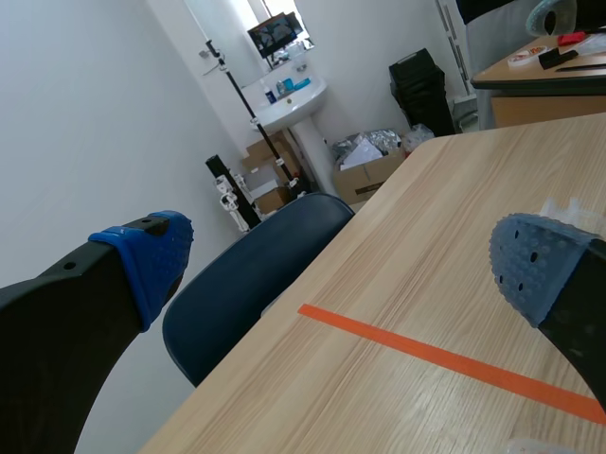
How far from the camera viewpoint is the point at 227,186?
1995 mm

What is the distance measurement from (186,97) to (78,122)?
1068 mm

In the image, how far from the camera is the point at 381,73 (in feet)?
8.129

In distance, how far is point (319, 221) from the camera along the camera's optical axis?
2.476ft

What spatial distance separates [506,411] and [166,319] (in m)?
0.513

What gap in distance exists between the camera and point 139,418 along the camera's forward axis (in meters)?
1.123

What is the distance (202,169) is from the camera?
2.139 metres

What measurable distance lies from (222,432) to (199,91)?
2496 millimetres

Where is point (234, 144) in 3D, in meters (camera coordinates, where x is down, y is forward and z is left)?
(-0.675, 2.803, 0.541)

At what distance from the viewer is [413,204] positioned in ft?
2.233

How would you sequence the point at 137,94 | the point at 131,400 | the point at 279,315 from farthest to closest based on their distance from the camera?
the point at 137,94
the point at 131,400
the point at 279,315

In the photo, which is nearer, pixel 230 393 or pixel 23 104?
pixel 230 393

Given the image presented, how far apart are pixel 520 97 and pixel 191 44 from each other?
207.8cm

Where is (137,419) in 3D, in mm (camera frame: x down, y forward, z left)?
(563, 1114, 509)

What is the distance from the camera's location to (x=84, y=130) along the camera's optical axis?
1.332 meters

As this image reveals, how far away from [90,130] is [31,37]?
1.116 ft

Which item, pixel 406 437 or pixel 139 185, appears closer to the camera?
pixel 406 437

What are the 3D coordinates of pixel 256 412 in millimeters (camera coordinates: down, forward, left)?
(224, 461, 62)

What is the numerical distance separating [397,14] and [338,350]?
2.417 m

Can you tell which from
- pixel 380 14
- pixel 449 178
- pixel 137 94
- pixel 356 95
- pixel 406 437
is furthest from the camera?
pixel 356 95

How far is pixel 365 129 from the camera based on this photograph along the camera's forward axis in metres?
2.683

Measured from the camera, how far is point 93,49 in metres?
1.554

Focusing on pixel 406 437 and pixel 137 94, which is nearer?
pixel 406 437
